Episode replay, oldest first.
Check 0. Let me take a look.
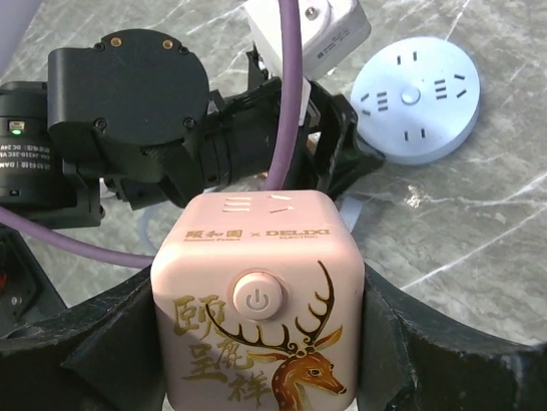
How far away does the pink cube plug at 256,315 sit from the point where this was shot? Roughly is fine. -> 99 mm
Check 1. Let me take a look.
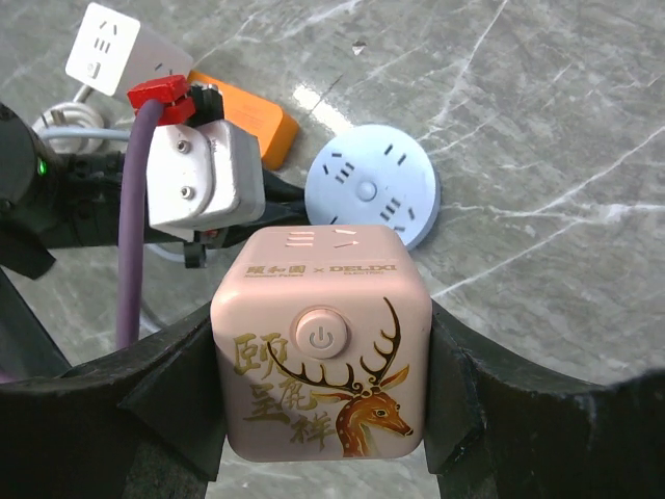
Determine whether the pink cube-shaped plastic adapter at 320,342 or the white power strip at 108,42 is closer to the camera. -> the pink cube-shaped plastic adapter
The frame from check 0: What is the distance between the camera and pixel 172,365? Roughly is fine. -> 105 mm
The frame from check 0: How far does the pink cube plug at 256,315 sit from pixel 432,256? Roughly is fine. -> 258 mm
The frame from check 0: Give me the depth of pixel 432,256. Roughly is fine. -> 320 mm
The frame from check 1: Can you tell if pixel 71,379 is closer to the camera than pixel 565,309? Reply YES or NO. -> YES
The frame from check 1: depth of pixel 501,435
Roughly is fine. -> 61 mm
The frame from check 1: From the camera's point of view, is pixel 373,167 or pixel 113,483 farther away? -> pixel 373,167
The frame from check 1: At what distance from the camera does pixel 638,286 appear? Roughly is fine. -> 275 mm
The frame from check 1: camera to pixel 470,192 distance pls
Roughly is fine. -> 310 mm
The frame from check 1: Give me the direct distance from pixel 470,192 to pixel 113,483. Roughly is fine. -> 289 mm
